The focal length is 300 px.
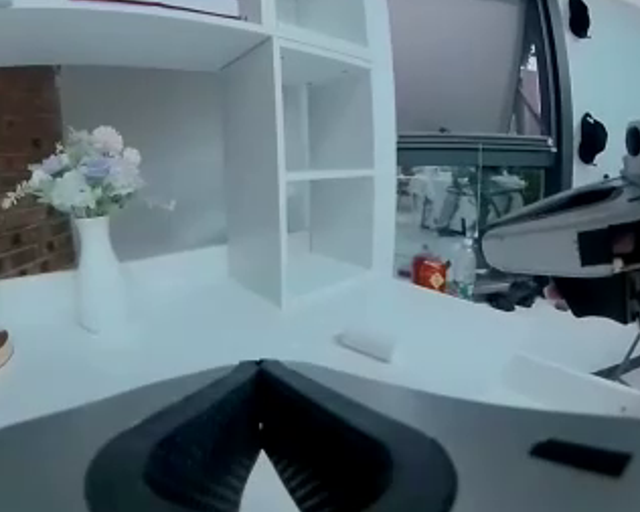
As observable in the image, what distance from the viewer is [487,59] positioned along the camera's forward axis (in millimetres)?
1170

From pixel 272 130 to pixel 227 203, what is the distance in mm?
237

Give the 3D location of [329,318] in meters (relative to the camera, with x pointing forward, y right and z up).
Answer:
(0.553, 0.017, -0.111)

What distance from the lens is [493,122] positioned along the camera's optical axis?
1.23 m

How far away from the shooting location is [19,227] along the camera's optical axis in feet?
2.03

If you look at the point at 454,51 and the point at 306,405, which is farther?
the point at 454,51

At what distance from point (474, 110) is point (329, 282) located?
3.552 feet

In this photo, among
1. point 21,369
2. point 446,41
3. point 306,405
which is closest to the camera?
point 306,405

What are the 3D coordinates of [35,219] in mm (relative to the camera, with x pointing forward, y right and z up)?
(682, -860, 82)

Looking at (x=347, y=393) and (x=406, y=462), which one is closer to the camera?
(x=406, y=462)

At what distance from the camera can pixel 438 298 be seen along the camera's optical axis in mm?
633

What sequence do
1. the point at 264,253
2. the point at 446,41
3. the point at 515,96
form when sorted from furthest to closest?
the point at 515,96
the point at 446,41
the point at 264,253

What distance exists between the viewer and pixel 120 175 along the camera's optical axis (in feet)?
1.24

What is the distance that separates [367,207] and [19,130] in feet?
3.29

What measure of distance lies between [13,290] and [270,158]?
1.849 feet

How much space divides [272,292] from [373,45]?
58.0 centimetres

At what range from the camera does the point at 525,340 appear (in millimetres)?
478

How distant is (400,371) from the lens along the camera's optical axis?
418 mm

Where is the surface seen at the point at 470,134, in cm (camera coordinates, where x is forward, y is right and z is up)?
(114.0, 61.7, 46.0)

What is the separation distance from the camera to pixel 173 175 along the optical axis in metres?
0.85

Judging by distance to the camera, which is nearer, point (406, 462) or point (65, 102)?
point (406, 462)

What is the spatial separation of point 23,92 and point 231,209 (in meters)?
0.76

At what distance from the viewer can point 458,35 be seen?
1120 millimetres
